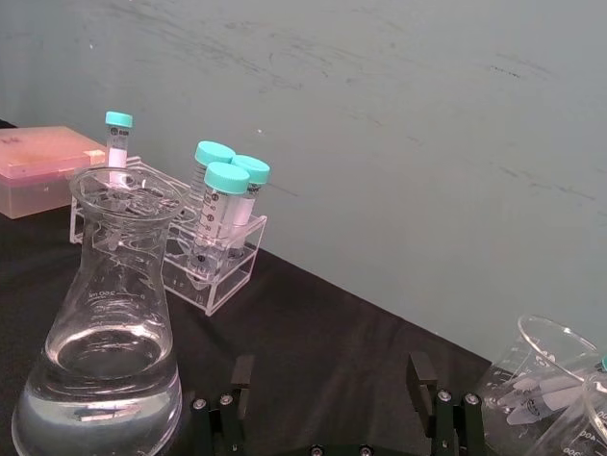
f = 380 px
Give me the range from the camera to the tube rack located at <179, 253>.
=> approx. 336 millimeters
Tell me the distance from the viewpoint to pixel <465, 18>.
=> approx. 540 millimeters
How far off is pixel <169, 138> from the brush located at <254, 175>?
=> no brush in view
